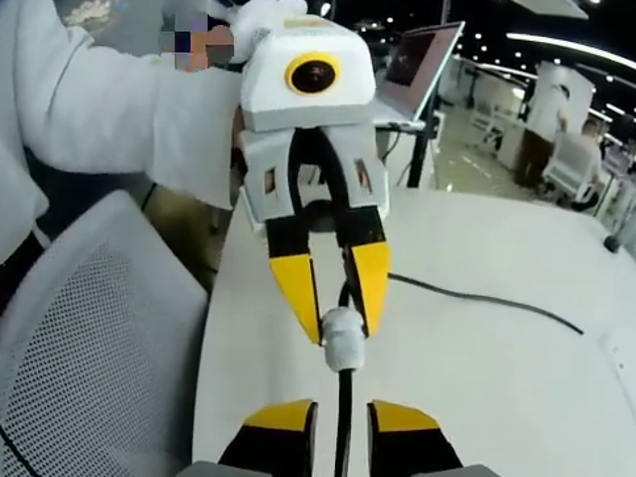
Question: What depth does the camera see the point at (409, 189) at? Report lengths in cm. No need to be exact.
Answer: The range from the camera to the point at (409, 189) is 59 cm.

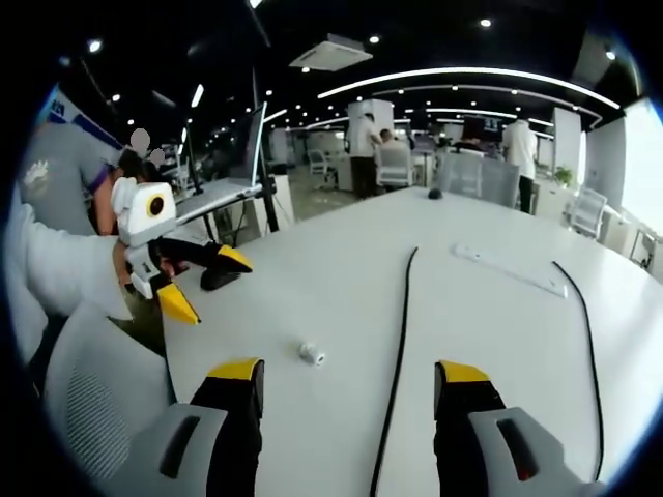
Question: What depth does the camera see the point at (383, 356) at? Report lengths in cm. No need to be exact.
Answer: The range from the camera to the point at (383, 356) is 25 cm.

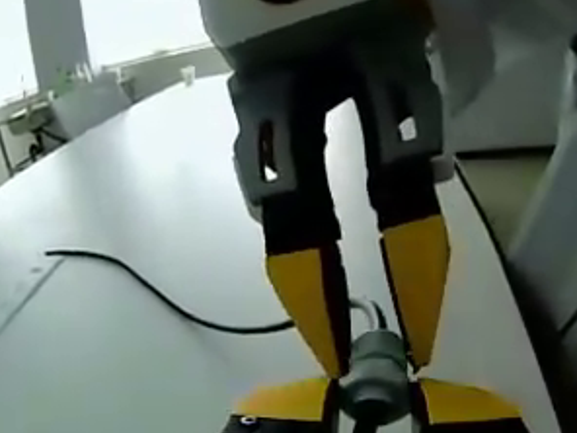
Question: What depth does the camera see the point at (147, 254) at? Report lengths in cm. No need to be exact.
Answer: The range from the camera to the point at (147, 254) is 52 cm.

